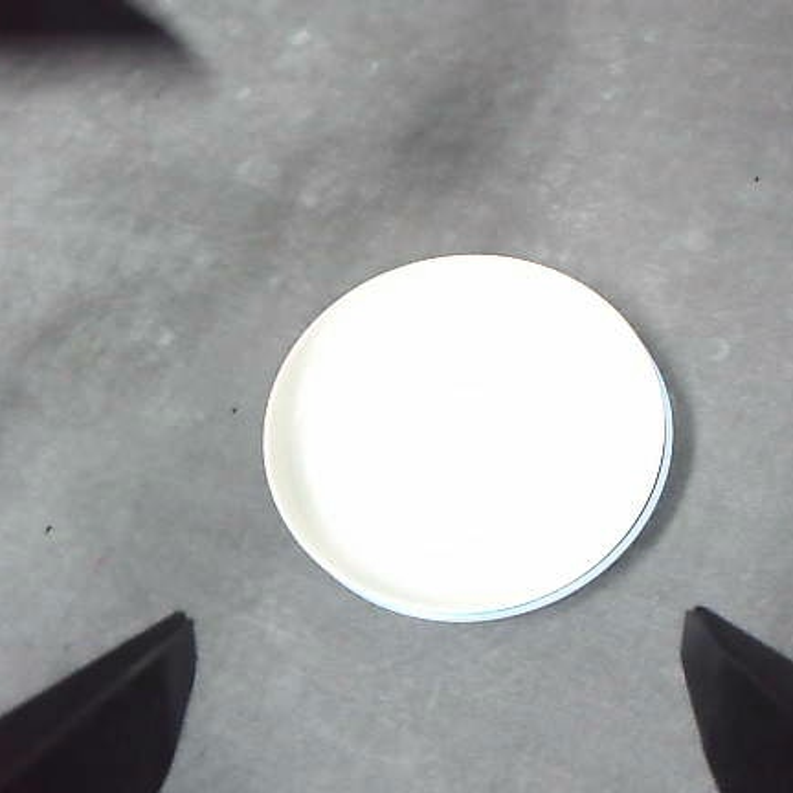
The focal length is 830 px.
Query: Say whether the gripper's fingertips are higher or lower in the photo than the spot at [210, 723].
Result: higher
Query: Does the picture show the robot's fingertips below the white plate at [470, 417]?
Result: yes
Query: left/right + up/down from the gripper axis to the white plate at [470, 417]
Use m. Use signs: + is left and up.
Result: (-0.017, -0.080)
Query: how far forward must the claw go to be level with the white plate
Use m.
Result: 0.319
